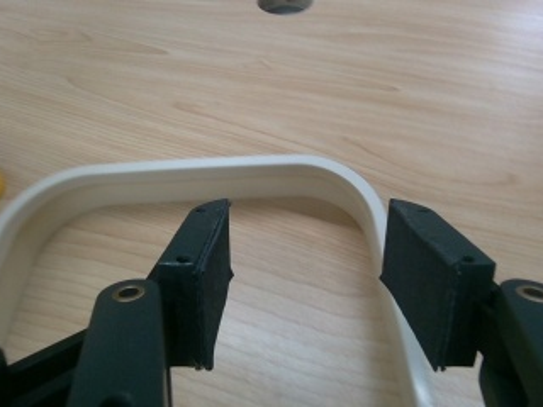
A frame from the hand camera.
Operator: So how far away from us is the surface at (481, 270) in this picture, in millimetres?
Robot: 69 mm
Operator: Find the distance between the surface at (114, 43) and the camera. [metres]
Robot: 0.297 m
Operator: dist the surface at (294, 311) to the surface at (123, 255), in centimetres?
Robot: 9.0 cm
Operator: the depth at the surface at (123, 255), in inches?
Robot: 7.4 in
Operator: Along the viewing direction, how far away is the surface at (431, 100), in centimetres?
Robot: 24.2 cm
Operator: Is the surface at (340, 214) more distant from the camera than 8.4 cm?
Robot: Yes
